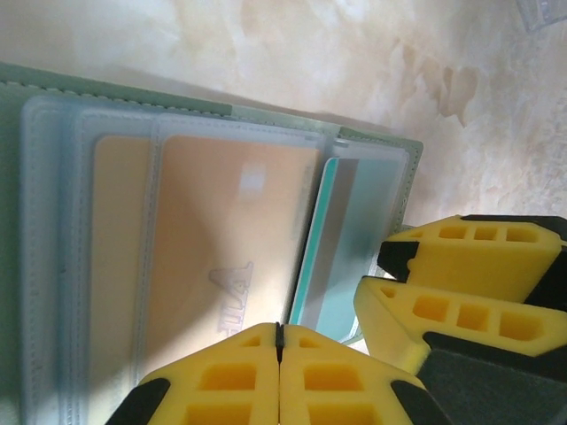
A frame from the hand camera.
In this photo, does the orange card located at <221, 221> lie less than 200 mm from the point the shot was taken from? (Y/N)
Y

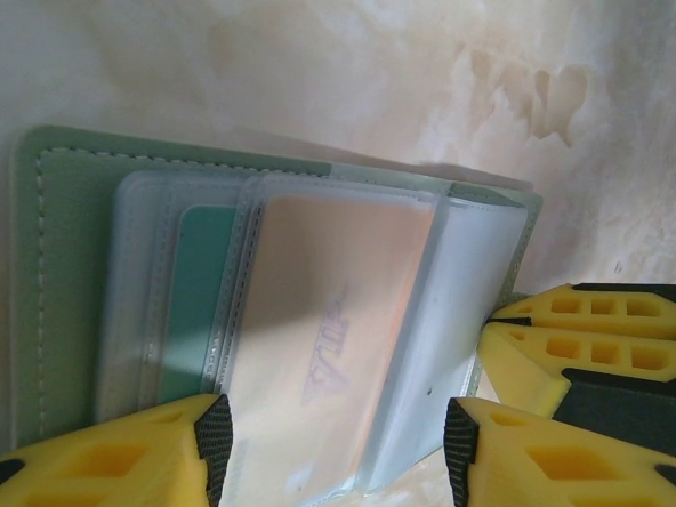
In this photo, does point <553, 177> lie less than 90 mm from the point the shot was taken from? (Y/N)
N

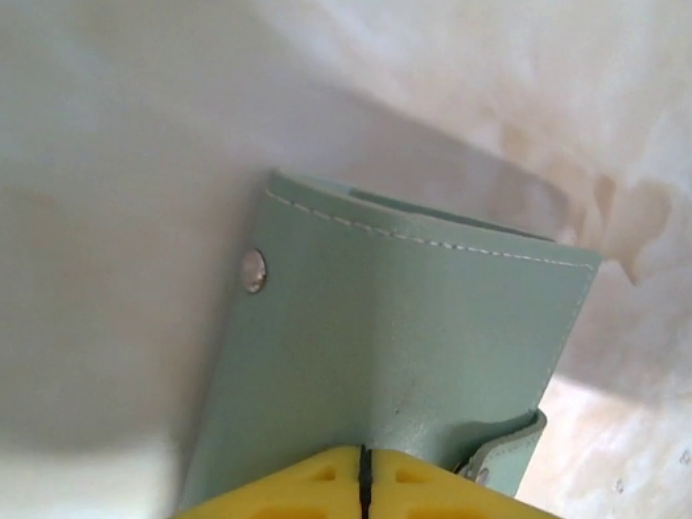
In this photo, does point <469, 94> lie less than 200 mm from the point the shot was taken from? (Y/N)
Y

